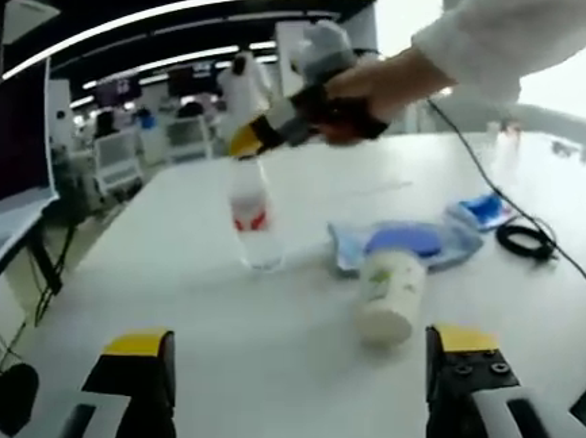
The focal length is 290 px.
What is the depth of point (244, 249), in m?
0.365
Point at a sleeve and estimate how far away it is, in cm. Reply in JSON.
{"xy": [500, 26], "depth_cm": 17.3}
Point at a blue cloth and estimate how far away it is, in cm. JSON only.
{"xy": [443, 245], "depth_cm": 37.8}
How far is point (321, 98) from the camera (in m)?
0.290
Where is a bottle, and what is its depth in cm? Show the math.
Location: (251, 200)
Endpoints: (232, 219), (271, 210)
Size in pixels = √((271 − 232)² + (219 − 210)²) = 40 px
Actual size ≈ 5.0 cm
Distance from the camera = focal length × actual size / size in pixels = 290 × 5.0 / 40 = 36.2 cm
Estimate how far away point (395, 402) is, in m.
0.188
